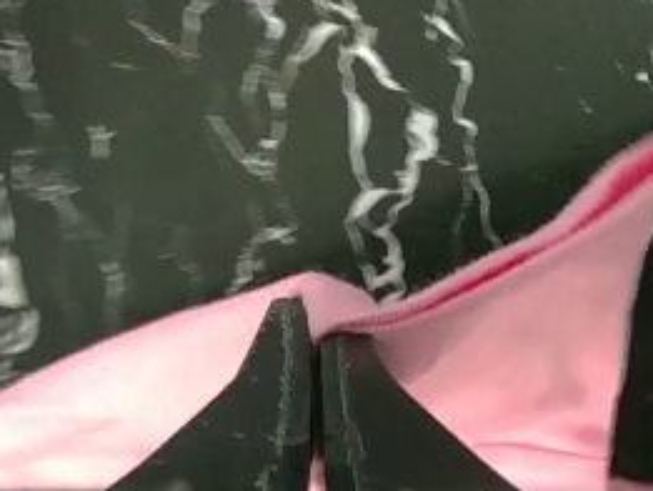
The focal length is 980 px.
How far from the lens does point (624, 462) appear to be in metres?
0.34

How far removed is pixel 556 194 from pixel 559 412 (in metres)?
0.08

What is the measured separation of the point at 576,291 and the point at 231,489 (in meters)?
0.28

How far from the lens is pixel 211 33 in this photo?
1.415ft

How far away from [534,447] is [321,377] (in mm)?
234

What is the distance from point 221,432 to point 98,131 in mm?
378

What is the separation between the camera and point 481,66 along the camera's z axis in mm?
374

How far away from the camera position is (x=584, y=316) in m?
0.34

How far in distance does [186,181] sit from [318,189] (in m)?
0.07

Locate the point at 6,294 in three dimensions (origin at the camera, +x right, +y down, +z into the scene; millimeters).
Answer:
(-153, 23, 470)

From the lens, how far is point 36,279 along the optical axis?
1.516 feet

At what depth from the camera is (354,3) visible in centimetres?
40.1

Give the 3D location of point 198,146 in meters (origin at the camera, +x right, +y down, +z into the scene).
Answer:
(-0.056, -0.043, 0.428)

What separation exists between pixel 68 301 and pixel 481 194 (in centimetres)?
20.1

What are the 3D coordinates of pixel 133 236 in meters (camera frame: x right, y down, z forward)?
(-0.086, -0.004, 0.439)

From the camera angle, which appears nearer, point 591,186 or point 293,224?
point 591,186

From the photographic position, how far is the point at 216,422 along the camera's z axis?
9.8 cm

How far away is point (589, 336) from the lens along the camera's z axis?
0.34 metres

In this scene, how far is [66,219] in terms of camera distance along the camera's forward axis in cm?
45.8
